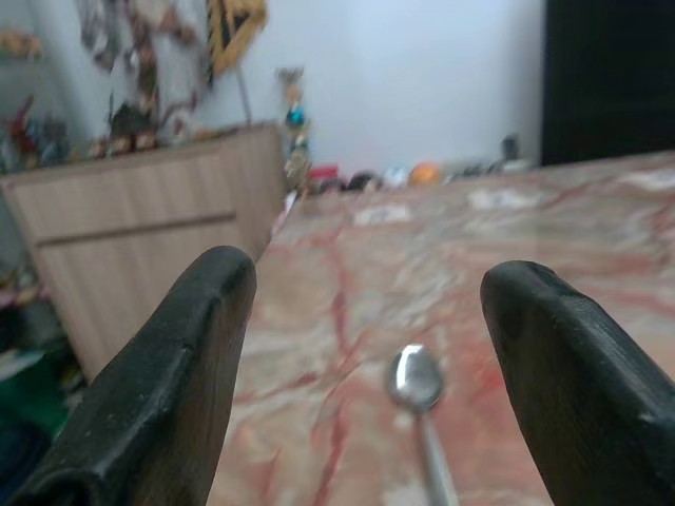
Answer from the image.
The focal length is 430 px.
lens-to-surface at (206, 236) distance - 1037 mm
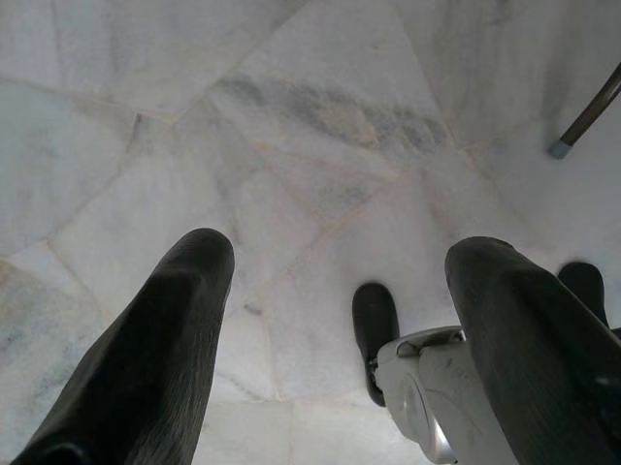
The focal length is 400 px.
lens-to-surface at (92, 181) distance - 666 mm
